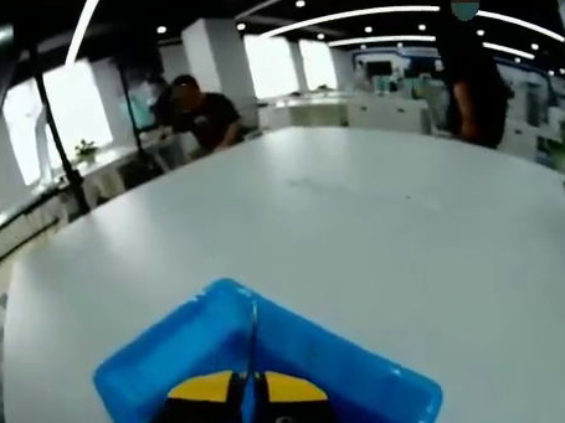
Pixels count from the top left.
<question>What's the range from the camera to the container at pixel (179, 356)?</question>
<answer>16cm.</answer>
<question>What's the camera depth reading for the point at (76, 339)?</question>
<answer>19cm.</answer>
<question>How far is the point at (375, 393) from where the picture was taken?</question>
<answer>11cm.</answer>
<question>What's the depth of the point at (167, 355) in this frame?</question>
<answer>15cm.</answer>
